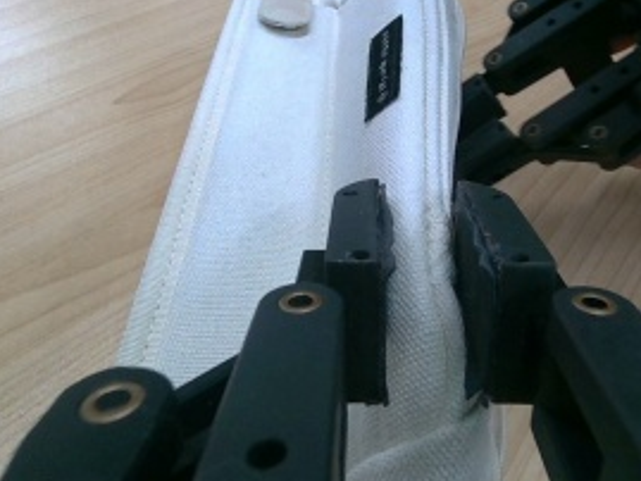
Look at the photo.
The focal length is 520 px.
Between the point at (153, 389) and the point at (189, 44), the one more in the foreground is the point at (153, 389).
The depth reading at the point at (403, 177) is 12.6 cm.
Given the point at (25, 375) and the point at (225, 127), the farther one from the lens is the point at (225, 127).
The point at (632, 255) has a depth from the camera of 21.9 cm.
